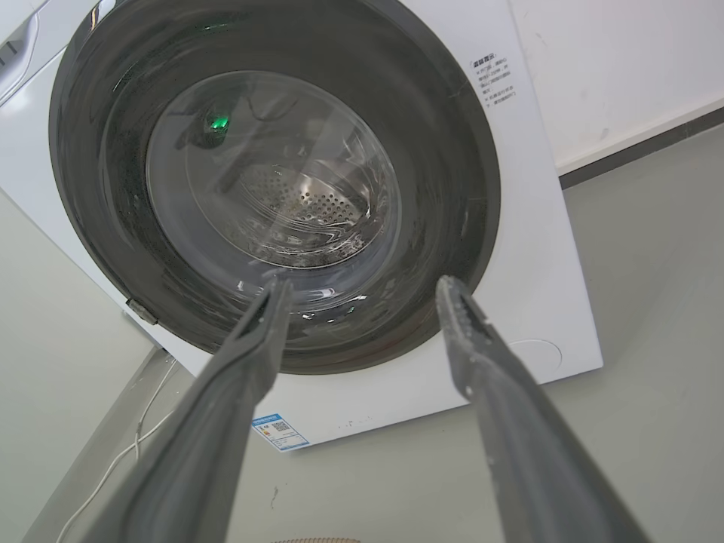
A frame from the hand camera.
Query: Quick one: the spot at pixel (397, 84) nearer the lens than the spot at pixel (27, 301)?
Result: yes
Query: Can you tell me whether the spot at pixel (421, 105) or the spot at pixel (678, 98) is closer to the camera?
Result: spot at pixel (421, 105)
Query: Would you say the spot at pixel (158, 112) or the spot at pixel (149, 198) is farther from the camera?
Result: spot at pixel (149, 198)
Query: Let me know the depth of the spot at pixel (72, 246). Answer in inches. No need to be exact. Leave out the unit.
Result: 19
